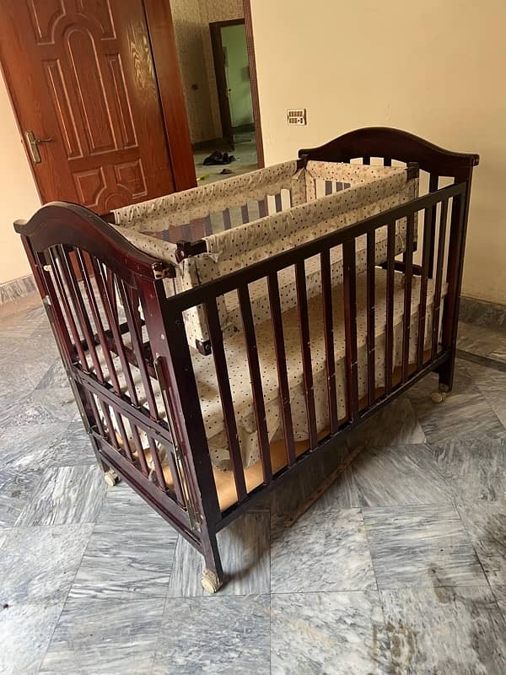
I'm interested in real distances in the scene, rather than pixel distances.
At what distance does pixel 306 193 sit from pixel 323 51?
2.87 ft

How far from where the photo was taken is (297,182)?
2.08 metres

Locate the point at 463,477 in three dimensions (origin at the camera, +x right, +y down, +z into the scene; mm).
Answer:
(674, 450, 1593)

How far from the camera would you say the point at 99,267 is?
1.18 m

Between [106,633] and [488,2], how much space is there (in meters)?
2.46

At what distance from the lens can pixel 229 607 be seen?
1284mm

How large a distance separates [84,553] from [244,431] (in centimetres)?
63

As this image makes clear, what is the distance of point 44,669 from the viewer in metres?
1.19

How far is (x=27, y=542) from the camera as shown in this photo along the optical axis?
1.54m

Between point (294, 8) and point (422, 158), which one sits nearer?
point (422, 158)

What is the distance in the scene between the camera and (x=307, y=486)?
5.33 feet

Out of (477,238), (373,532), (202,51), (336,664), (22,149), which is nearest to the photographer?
(336,664)

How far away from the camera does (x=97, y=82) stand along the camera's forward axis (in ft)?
10.5

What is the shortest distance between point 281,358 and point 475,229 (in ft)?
4.93

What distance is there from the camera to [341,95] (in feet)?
8.11

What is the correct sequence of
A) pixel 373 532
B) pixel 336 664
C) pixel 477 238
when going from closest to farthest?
pixel 336 664 → pixel 373 532 → pixel 477 238

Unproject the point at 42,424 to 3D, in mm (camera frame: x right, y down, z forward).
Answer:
(-886, 368, 2094)

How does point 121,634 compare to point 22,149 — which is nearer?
point 121,634

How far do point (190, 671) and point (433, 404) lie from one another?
1.27 meters

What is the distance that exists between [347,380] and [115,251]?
819 millimetres

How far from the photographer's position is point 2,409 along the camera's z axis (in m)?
2.23

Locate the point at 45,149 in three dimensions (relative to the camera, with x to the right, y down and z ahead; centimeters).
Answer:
(-130, -117, 310)

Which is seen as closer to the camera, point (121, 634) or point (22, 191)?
point (121, 634)
